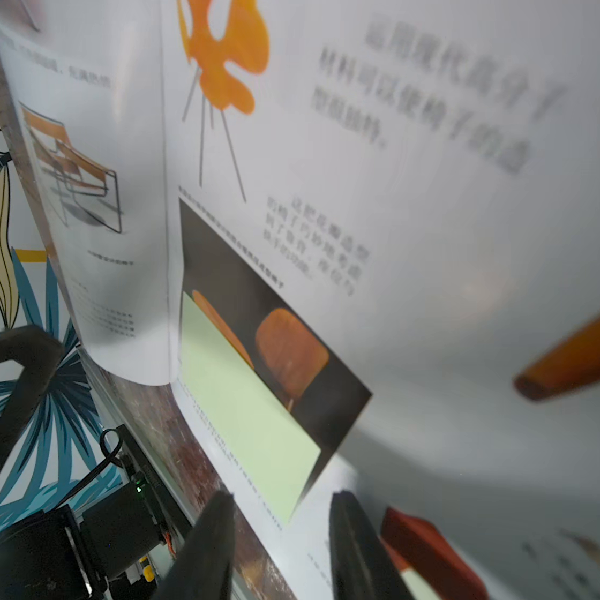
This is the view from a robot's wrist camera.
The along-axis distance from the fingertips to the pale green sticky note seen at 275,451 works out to 2.7 centimetres.
